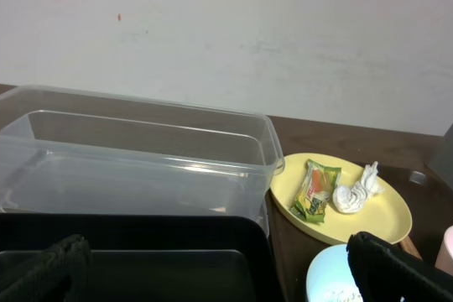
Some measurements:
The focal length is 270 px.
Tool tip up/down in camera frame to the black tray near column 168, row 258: Down
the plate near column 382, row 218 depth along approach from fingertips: 8.2 inches
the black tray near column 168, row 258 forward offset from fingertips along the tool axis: 5.0 inches
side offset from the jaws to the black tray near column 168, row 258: 1.9 inches left
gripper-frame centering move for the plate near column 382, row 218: 8.5 inches right / 6.4 inches down
